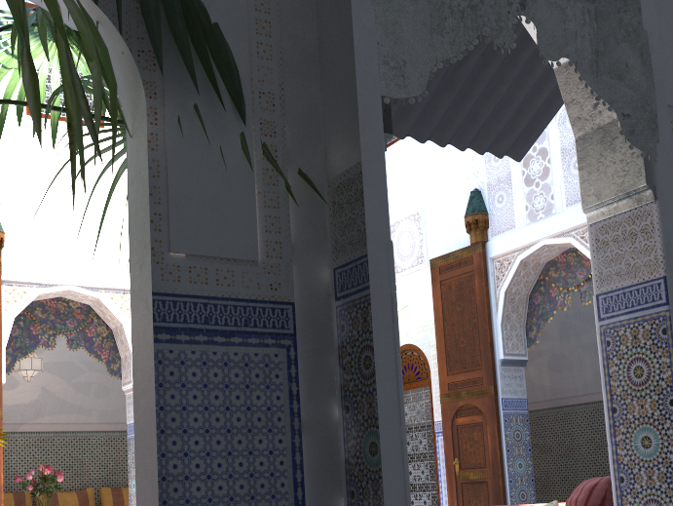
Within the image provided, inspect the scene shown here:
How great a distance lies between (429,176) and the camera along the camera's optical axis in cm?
760

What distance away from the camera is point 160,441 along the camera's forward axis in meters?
2.03

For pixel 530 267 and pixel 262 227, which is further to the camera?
pixel 530 267

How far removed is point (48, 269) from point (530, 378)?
535 centimetres

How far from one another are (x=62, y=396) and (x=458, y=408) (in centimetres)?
431

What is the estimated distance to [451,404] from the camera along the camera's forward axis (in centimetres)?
684

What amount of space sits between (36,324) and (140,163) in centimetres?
514

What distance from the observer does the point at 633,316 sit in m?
2.89

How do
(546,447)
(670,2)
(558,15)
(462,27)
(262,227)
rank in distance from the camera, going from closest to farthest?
(262,227) < (462,27) < (558,15) < (670,2) < (546,447)

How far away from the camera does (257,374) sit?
2.23 meters

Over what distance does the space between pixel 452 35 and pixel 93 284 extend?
4.94 metres

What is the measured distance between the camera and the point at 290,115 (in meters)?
2.52

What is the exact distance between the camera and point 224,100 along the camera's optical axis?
2.39 meters

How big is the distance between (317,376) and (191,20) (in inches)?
39.1

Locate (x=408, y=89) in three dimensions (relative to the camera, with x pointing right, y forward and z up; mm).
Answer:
(189, 2382, 429)

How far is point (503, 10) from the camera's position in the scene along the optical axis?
267 cm

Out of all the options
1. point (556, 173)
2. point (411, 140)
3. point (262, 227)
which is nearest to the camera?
point (262, 227)

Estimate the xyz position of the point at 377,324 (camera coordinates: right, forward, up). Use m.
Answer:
(0.10, 2.13, -0.18)

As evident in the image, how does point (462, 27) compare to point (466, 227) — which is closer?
point (462, 27)

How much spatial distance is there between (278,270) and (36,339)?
4986 millimetres

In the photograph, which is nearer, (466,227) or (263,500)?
(263,500)

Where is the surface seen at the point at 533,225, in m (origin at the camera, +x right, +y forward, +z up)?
(1.44, 6.48, 0.19)

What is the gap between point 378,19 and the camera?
2.38 metres
